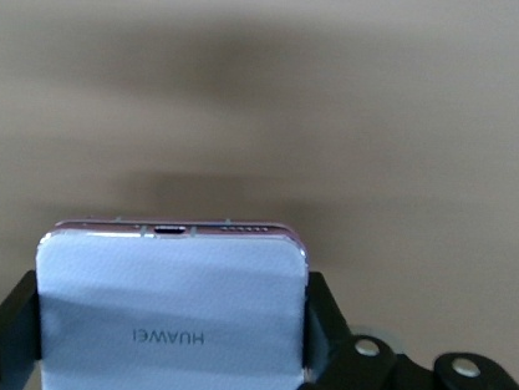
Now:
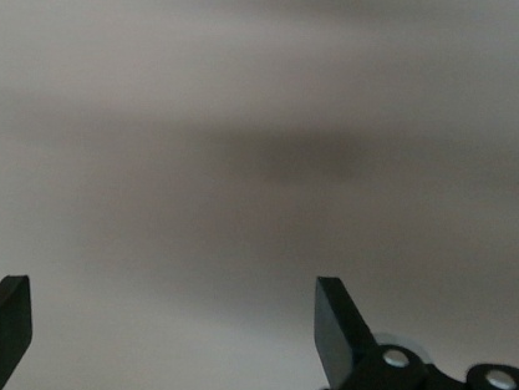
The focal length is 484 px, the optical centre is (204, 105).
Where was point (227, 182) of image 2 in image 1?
[439, 291]
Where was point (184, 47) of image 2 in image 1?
[425, 106]
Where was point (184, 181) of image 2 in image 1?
[378, 288]
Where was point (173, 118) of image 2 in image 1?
[384, 202]
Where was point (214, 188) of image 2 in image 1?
[419, 299]
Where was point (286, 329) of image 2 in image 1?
out of view
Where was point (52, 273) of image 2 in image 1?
out of view
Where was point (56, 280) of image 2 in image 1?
out of view
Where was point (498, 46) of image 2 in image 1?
out of view
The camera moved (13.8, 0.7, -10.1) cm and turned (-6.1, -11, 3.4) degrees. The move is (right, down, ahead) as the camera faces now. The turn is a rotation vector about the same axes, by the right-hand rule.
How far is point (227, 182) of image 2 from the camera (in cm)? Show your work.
In image 1: (439, 291)
Lens distortion: small
Corrected for the turn = (439, 291) rotated by (6.1, 11, -3.4) degrees = (567, 235)
Shift in x = 567 - 227 = 340 px
Pixels from centre = 567 - 204 = 363 px
Depth = (focal length · move right - pixels from centre · move ahead) / shift = (484 · 13.8 - 363 · (-10.1)) / 340 = (6679.2 - (-3666.3)) / 340 = 10345.5 / 340 = 30.4 cm
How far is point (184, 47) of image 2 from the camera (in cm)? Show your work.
In image 1: (425, 106)
Lens distortion: small
Corrected for the turn = (425, 106) rotated by (6.1, 11, -3.4) degrees = (550, 33)
Shift in x = 550 - 184 = 366 px
Pixels from centre = 550 - 204 = 346 px
Depth = (focal length · move right - pixels from centre · move ahead) / shift = (484 · 13.8 - 346 · (-10.1)) / 366 = (6679.2 - (-3494.6)) / 366 = 10173.8 / 366 = 27.8 cm
